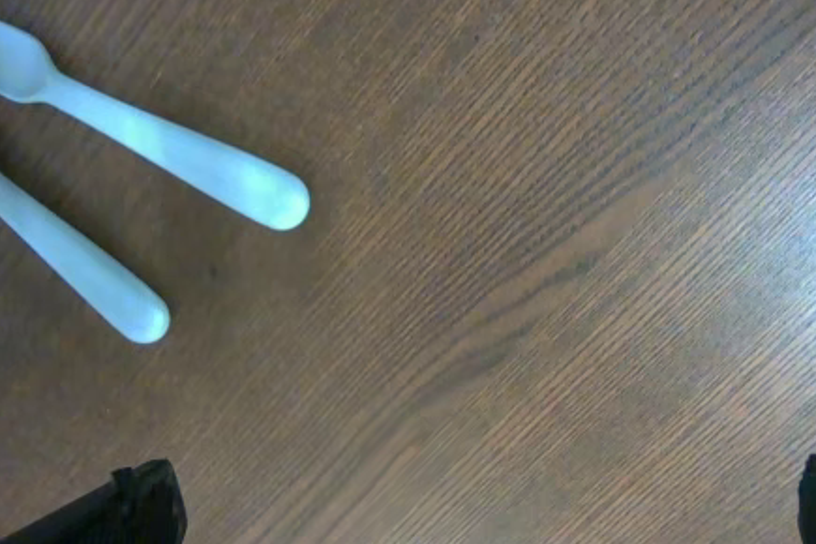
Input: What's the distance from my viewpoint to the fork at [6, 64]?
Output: 223 millimeters
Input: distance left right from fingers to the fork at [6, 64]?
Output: Left by 175 millimeters
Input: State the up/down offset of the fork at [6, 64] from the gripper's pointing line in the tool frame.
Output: Up by 48 millimeters
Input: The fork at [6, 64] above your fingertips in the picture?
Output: Yes
